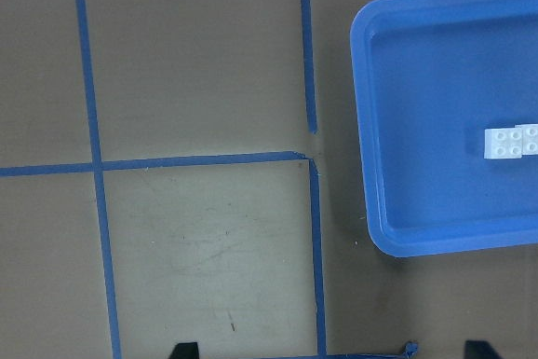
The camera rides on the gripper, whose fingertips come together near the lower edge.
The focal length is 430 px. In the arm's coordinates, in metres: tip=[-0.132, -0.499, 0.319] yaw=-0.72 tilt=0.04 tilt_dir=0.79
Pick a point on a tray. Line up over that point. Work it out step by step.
Tray: pixel (453, 63)
Spot straight below the gripper: (313, 219)
Error right in the picture ≈ 0.153 m
Error up in the picture ≈ 0.168 m
Picture right, in the arm's axes = (cos(yaw), sin(yaw)) = (cos(-0.72), sin(-0.72)) = (0.752, -0.659)
Picture up, in the arm's axes = (-sin(yaw), cos(yaw)) = (0.659, 0.752)
Move = error right × picture right + error up × picture up = 0.153 × (0.752, -0.659) + 0.168 × (0.659, 0.752) = (0.226, 0.026) m
Target = tip + move = (-0.132, -0.499) + (0.226, 0.026) = (0.094, -0.473) m
Length of the move = √(0.226² + 0.026²) = 0.227 m
Lined up before the move (within 0.02 m)? 0.227 ≥ 0.02, so no
